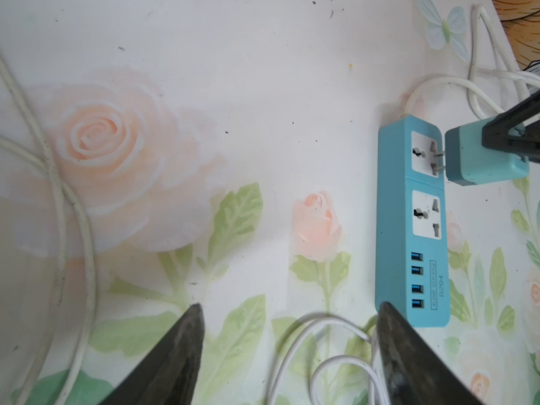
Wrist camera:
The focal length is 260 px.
jaw tip to the blue power strip distance: 14 cm
